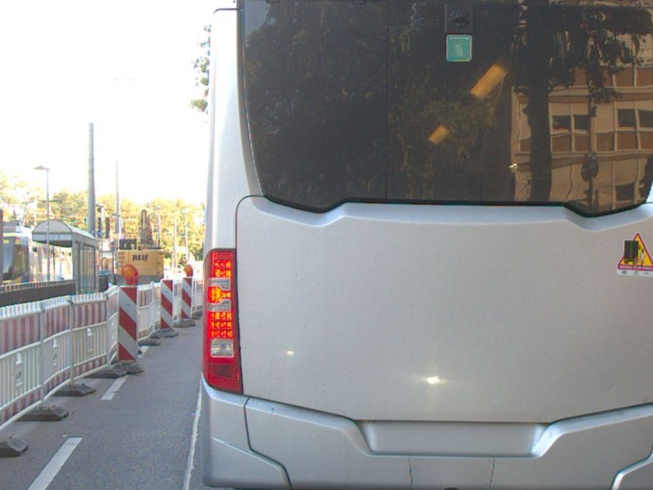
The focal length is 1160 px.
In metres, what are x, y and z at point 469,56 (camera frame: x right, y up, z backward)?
(0.70, 0.88, -5.72)

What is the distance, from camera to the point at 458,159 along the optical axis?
572 centimetres

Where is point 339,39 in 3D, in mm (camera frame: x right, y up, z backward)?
(63, 958, -5706)

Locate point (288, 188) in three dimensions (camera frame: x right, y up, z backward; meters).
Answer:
(-0.19, 0.27, -5.75)

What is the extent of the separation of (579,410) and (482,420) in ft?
1.56

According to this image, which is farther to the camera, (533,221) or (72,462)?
(72,462)

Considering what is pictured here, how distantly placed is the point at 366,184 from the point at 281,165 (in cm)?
43

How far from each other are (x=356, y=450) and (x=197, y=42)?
41.9 m

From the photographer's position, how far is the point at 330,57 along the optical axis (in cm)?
573

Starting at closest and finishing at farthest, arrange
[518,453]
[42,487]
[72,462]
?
[518,453], [42,487], [72,462]

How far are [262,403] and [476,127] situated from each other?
167cm

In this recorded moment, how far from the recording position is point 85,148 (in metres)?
58.7

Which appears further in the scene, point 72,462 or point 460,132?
point 72,462

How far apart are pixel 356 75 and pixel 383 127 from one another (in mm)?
278

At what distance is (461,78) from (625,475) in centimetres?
203

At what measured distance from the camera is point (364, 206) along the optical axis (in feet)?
18.8

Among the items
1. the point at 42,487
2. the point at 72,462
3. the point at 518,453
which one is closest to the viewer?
the point at 518,453

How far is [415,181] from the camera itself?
5.72 m

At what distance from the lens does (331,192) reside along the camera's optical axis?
570cm

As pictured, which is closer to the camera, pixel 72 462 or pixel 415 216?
pixel 415 216

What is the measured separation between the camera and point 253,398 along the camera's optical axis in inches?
225

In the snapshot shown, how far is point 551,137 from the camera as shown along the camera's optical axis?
570 centimetres

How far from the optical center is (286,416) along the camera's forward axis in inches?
224
